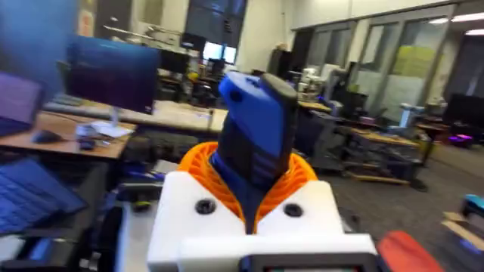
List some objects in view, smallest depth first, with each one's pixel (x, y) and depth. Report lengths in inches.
red object: [400, 251]; 24.6 in
black computer mouse: [41, 136]; 48.1 in
laptop: [20, 98]; 53.3 in
black computer monitor: [122, 75]; 59.3 in
wooden pallet: [452, 220]; 115.4 in
black computer monitor: [173, 61]; 157.4 in
black computer monitor: [469, 110]; 165.5 in
black computer monitor: [352, 103]; 171.5 in
wooden pallet: [361, 172]; 177.0 in
black computer monitor: [189, 41]; 190.9 in

